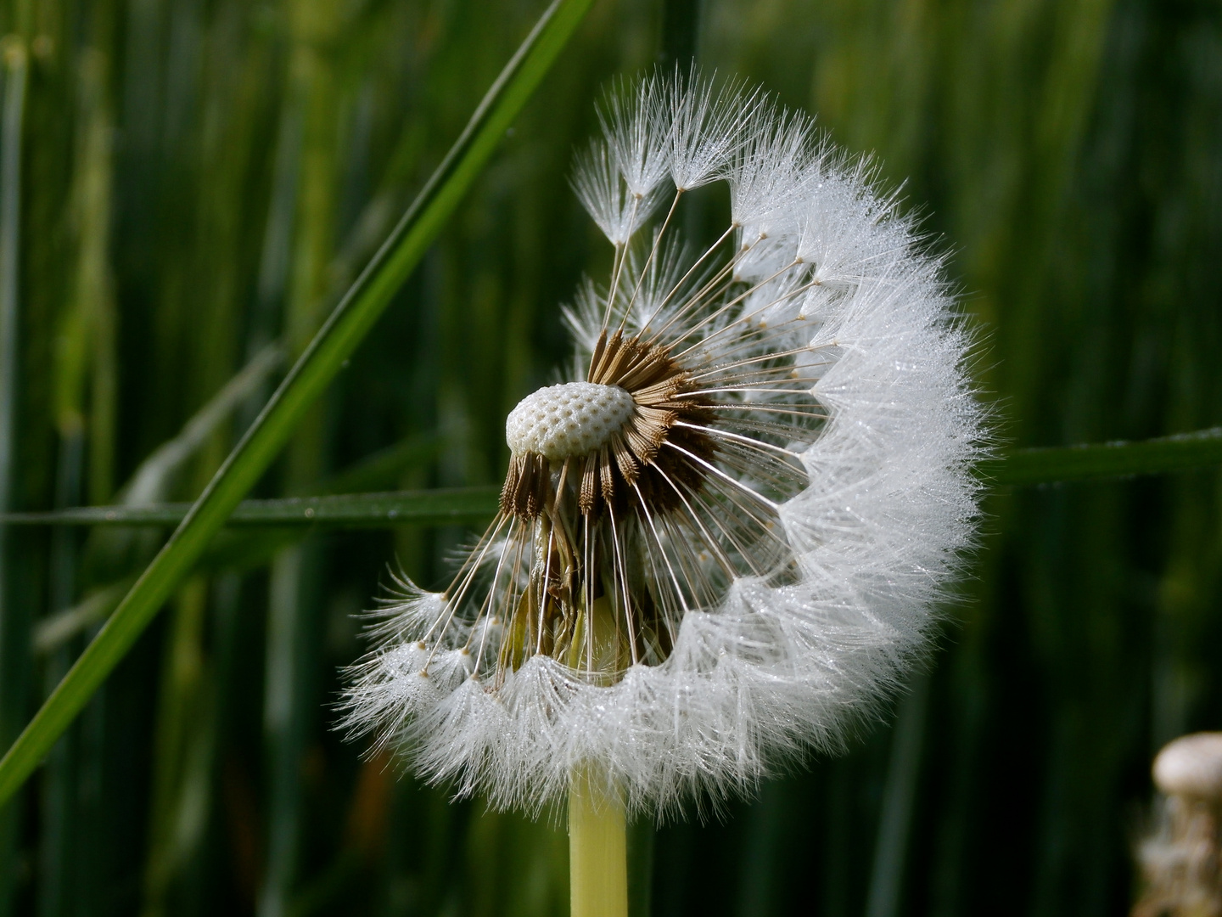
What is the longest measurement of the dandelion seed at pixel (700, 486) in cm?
4.5 cm

